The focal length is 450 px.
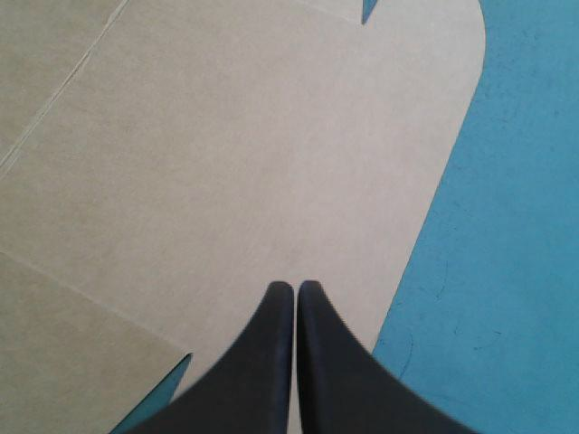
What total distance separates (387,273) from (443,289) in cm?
3.8

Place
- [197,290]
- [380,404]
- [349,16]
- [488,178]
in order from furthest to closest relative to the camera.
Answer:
[349,16] → [488,178] → [197,290] → [380,404]

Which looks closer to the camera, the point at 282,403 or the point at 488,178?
the point at 282,403

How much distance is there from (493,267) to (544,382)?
75 millimetres

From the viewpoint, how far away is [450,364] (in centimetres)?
28.3

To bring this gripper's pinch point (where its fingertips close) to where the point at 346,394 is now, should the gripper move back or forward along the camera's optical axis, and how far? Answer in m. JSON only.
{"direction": "back", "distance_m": 0.053}

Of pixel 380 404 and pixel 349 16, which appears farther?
pixel 349 16

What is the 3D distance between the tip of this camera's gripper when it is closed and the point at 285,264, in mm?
176

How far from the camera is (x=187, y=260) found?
11.59 inches

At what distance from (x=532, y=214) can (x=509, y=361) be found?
0.341ft

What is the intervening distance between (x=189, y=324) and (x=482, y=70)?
0.970ft

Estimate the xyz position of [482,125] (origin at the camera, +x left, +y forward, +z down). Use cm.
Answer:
(-14.9, 34.5, -5.4)

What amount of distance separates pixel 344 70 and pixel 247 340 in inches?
11.81

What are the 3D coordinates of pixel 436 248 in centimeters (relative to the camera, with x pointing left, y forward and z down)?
(-10.2, 30.9, 3.6)

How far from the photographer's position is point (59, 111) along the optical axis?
32.5 cm

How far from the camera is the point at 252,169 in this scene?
0.320m

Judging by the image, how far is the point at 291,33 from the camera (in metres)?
0.364

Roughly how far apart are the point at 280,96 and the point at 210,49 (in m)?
0.068

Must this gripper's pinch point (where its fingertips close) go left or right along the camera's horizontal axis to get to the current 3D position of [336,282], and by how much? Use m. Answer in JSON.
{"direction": "right", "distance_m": 0.031}

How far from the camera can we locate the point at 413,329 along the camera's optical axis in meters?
0.289

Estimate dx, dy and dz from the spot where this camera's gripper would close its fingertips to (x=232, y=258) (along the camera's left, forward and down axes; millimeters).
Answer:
(39, 175, 9)

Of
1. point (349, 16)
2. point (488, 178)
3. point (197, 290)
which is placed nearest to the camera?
point (197, 290)

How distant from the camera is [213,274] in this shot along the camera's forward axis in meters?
0.293

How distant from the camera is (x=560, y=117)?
1.156ft

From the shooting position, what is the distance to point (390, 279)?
299 millimetres

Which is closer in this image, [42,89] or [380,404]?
[380,404]

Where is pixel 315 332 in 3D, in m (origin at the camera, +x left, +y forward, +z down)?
(-0.005, 0.091, 0.028)
